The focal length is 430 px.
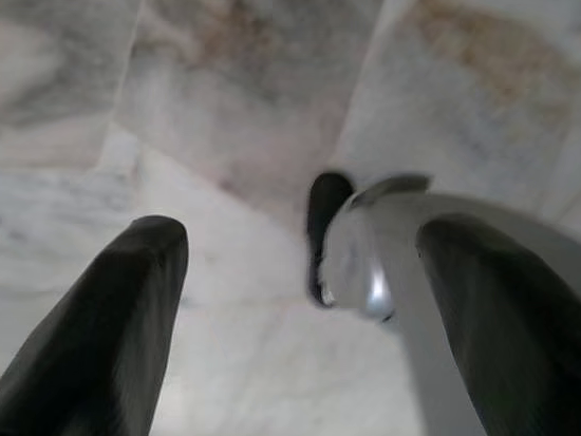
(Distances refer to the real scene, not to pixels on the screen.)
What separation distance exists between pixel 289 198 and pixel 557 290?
550mm

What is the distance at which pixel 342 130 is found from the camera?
0.604m

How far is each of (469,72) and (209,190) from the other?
1.312ft

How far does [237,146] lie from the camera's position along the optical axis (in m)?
0.601

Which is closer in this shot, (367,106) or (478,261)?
(478,261)

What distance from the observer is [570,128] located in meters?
0.622

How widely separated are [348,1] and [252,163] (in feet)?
0.836

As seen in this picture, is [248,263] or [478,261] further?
[248,263]

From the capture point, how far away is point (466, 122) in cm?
61.2

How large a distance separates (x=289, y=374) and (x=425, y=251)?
0.603 meters

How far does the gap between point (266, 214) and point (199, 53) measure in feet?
0.793

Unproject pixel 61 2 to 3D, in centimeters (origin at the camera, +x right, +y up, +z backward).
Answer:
(-30.9, 29.1, -56.0)

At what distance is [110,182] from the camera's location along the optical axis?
1.967ft

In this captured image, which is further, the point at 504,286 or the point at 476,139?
the point at 476,139

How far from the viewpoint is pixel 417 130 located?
609 millimetres

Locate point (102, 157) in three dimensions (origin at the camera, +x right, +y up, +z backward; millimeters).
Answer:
(-263, 85, -593)

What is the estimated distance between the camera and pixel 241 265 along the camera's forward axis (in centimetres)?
62.8

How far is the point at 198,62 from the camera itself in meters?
0.581

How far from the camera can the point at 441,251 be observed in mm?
93

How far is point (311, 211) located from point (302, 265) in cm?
8.1

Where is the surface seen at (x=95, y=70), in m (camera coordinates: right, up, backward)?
(-0.267, 0.203, -0.575)
